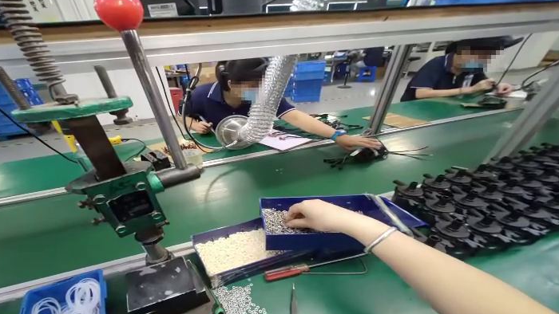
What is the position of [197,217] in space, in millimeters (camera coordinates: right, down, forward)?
(-337, 335, 972)

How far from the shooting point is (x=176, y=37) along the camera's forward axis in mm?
300

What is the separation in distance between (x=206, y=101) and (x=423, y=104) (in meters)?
1.428

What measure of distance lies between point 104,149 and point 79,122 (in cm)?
3.3

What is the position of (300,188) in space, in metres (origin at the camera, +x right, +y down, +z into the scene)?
(0.070, 0.148, 0.896)

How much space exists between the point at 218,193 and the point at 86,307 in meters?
0.637

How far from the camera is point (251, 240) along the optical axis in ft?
1.658

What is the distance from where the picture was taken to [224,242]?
501mm

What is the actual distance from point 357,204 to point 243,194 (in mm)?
465

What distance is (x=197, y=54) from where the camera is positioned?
31.8 centimetres

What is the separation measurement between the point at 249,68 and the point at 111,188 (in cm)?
95.6

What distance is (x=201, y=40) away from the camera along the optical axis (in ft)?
1.028

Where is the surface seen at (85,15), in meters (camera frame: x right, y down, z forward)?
(-2.044, -1.989, 2.537)

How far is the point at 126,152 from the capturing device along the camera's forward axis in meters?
0.958

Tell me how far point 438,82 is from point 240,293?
215.6 cm

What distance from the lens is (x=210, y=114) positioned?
1.234m

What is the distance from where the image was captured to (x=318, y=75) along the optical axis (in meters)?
4.637

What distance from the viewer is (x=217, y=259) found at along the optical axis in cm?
46.0
